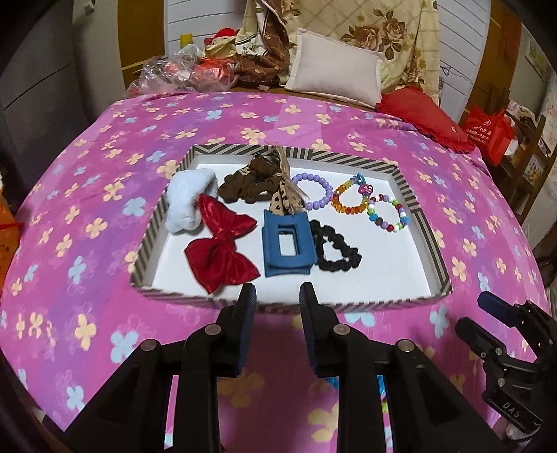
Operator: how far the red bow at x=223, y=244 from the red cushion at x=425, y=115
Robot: About 814 mm.
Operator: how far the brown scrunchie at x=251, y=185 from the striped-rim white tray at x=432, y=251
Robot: About 245 mm.
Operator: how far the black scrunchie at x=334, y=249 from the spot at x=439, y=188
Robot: About 325 mm.
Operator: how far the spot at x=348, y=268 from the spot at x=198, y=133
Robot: About 380 mm.
